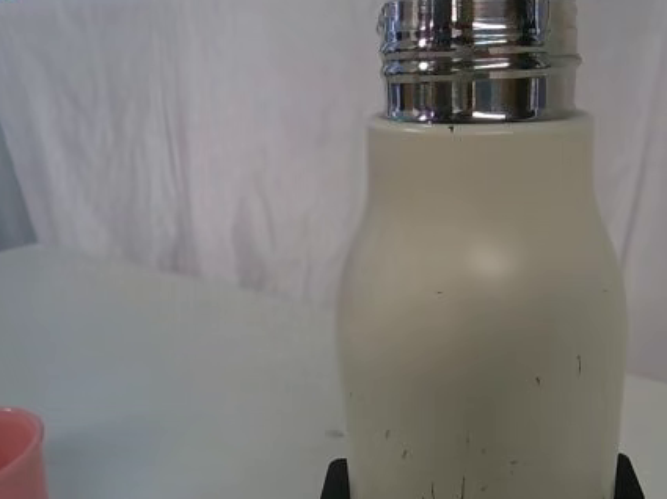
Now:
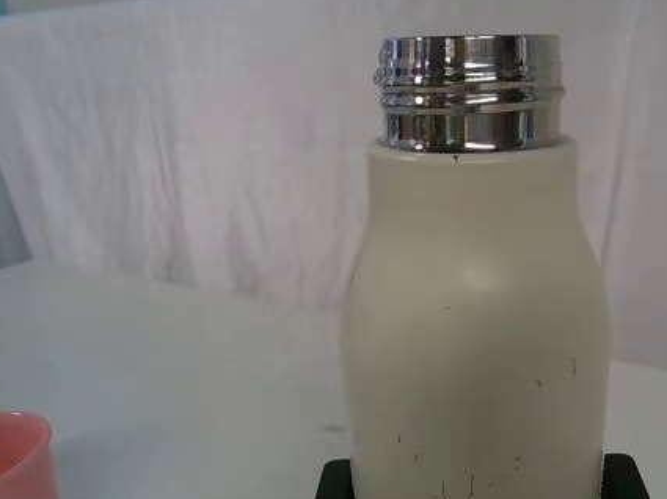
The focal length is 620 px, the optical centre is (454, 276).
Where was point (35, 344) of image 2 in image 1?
[34, 330]
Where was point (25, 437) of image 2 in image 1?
[16, 435]
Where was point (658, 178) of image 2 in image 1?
out of view
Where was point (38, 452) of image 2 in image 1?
[29, 454]
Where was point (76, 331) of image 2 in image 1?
[77, 319]
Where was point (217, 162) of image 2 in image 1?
[227, 152]
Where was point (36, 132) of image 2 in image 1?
[46, 114]
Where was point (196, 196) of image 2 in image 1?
[205, 186]
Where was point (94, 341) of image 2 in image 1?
[95, 330]
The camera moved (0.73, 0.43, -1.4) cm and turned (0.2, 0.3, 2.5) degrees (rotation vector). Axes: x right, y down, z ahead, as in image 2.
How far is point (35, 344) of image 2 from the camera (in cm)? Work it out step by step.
In image 1: (34, 330)
Lens distortion: small
With the camera's turn undone = (34, 330) rotated by (-0.2, -0.3, -2.5) degrees = (32, 351)
Parallax in y = 351 − 344 = 7 px, too small to triangulate
Estimated depth ≈ 55.3 cm
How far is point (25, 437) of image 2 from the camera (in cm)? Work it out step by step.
In image 1: (16, 435)
Lens distortion: small
With the camera's turn undone = (16, 435) rotated by (-0.2, -0.3, -2.5) degrees = (18, 457)
Parallax in y = 457 − 437 = 20 px
Pixels from centre = 457 − 276 = 181 px
Depth = (focal length × move down − pixels from centre × move ahead) / parallax = (620 × 0.43 − 181 × (-1.4)) / 20 = (266.6 − (-253.4)) / 20 = 520 / 20 = 26.0 cm
